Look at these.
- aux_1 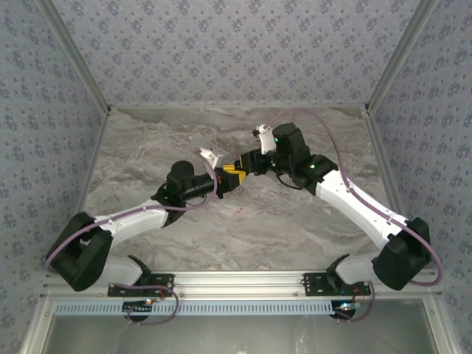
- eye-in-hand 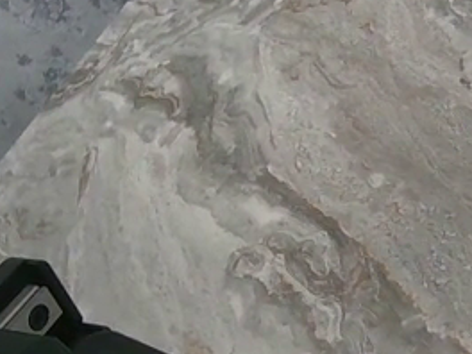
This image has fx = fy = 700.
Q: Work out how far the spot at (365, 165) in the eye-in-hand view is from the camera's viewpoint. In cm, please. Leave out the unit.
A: 43.3
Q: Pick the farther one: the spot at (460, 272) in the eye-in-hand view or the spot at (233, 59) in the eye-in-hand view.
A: spot at (233, 59) in the eye-in-hand view
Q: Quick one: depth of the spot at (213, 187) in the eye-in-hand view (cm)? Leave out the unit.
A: 50.1
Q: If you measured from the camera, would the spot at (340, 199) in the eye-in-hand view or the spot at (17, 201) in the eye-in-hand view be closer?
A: spot at (340, 199) in the eye-in-hand view
